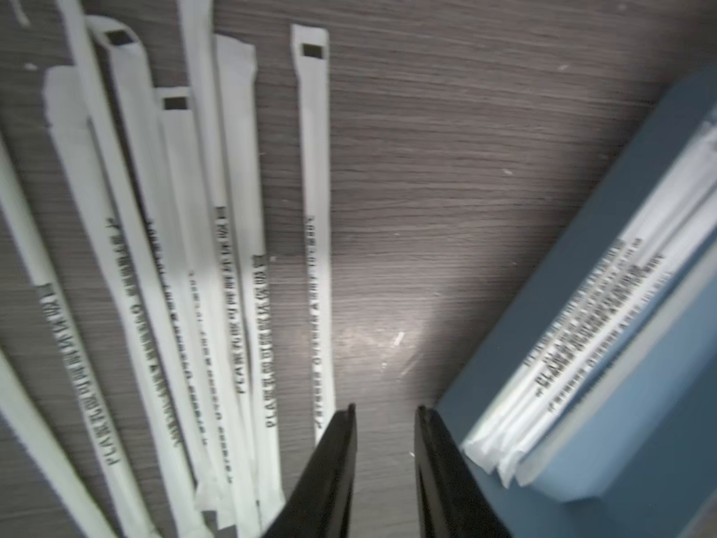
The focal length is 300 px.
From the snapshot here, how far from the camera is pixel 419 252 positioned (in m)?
0.160

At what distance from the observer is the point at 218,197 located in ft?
0.457

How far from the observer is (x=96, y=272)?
0.467 feet

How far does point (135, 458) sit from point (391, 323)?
0.486 ft

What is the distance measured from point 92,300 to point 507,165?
210 mm

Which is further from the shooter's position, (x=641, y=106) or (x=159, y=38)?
(x=641, y=106)

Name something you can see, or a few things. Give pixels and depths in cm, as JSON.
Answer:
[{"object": "box", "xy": [687, 420], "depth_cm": 20.2}]

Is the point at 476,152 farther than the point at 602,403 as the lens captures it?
No

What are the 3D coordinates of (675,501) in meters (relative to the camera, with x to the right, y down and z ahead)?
(0.214, 0.147, 0.192)

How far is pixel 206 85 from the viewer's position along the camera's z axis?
0.130 m

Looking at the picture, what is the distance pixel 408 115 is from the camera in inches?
5.63

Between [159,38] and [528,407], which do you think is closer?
[159,38]

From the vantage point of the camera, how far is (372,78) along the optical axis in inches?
5.40

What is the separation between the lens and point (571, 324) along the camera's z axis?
6.79 inches

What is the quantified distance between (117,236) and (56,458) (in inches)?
4.31

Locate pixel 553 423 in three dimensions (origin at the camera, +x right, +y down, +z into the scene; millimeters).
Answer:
(131, 96, 195)

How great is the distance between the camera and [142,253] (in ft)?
0.466

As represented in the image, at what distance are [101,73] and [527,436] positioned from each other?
0.280m
